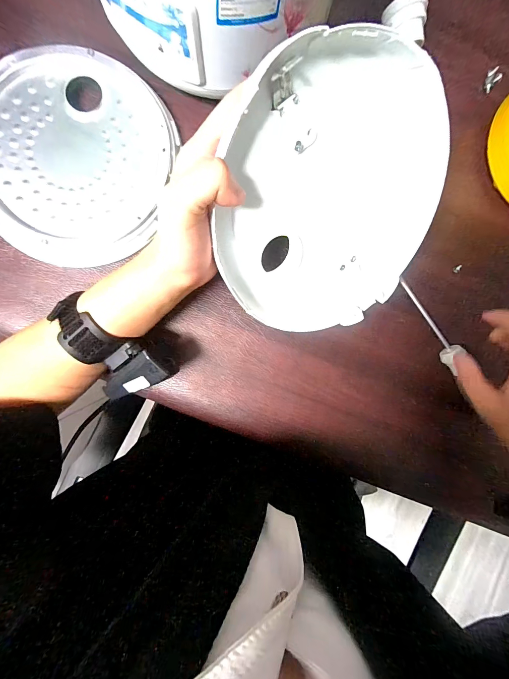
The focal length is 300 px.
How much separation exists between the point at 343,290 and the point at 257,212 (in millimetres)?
121

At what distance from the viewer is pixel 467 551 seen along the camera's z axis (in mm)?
426

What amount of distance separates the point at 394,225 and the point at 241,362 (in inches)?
7.76

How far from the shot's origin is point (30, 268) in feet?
0.988

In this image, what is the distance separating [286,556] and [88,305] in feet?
0.722

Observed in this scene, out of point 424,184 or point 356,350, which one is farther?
point 356,350

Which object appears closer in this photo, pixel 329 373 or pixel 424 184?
pixel 424 184

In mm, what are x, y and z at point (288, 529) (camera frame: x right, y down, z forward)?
(22, 126, 200)

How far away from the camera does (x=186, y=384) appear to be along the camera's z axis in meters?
0.312

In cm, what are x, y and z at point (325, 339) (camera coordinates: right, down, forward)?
(7.5, 0.0, 31.9)

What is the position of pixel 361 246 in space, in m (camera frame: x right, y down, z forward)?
(0.101, -0.088, 0.285)

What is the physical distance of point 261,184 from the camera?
0.724ft

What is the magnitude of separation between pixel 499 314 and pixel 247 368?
9.37 inches

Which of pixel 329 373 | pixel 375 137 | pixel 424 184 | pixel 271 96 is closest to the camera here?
pixel 271 96

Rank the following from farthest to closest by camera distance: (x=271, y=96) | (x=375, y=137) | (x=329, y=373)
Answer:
(x=329, y=373), (x=375, y=137), (x=271, y=96)

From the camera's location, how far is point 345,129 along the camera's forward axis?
0.730 feet

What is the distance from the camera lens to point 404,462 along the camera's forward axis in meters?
0.330

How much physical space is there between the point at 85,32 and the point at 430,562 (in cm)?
92.0

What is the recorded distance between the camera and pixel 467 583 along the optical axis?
1.364 ft

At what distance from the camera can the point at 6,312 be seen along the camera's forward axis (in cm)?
29.9

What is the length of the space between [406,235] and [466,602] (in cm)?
49.4

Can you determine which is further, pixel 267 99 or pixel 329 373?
pixel 329 373

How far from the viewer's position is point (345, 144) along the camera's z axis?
0.229 metres
